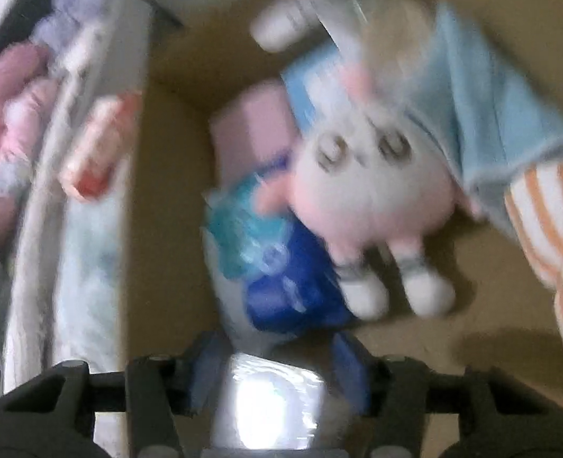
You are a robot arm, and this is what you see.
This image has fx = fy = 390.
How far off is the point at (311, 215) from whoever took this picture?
Relative to the camera, the point at (311, 215) sits at a depth of 222 mm.
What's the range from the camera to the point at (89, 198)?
Looking through the camera, the point at (89, 198) is about 576 mm away.
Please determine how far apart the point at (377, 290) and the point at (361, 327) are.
The Euclidean distance from the point at (377, 290) to the point at (361, 327) measures 34 mm.
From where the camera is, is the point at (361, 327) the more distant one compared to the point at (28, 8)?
no
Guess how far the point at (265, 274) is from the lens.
The camera sees the point at (265, 274) at a depth of 243 mm.
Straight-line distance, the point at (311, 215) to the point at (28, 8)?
A straight line from the point at (311, 215) to the point at (28, 8) would be 2062 mm long.
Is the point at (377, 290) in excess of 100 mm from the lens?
yes
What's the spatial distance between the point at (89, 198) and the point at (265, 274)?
Measured point to point, the point at (89, 198) and the point at (265, 274) are 452 mm apart.
